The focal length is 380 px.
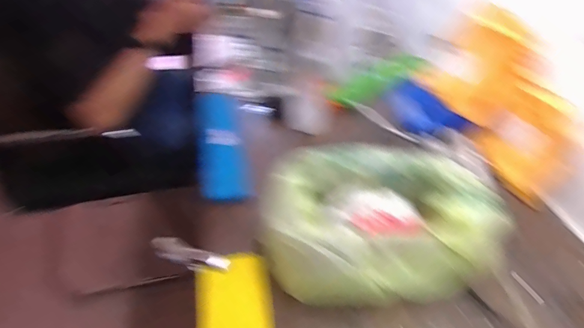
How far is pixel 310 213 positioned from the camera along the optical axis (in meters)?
0.538

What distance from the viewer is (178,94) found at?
4.468 feet

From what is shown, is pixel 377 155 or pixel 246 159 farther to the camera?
pixel 246 159

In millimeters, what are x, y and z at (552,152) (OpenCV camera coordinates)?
(460, -20, 676)

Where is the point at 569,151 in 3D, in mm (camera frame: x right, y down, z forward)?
(480, -21, 662)

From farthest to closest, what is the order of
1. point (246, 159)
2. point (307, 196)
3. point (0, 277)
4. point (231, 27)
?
point (0, 277) > point (231, 27) > point (246, 159) > point (307, 196)

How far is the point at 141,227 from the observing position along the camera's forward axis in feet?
6.258

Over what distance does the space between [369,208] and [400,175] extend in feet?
0.217

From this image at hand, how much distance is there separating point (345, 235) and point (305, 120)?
45.9 cm

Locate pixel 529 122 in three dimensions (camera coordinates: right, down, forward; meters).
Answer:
(0.426, -0.075, 0.686)

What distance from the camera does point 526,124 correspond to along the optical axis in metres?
0.689

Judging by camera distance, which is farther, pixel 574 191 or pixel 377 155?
pixel 574 191

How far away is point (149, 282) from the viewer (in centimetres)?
132.2

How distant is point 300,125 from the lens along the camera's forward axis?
89.9 cm

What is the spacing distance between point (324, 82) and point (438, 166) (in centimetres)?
41.2

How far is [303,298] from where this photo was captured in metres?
0.541

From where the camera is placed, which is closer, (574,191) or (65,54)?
(574,191)

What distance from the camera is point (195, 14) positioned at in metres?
1.080

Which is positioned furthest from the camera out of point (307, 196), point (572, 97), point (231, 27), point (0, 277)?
point (0, 277)

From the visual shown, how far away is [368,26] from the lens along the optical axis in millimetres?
1255

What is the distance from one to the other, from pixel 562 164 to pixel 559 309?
272 mm

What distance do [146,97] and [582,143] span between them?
4.055 feet

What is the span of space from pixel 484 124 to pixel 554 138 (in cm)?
11.3
